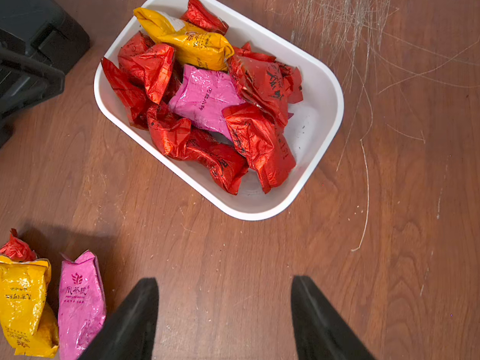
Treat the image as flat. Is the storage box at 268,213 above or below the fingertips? above
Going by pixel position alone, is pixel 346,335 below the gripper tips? yes
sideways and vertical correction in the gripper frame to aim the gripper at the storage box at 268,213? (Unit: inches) right: 1.4 in; down: 2.4 in
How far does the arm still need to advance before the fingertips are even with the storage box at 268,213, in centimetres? approx. 11.6 cm
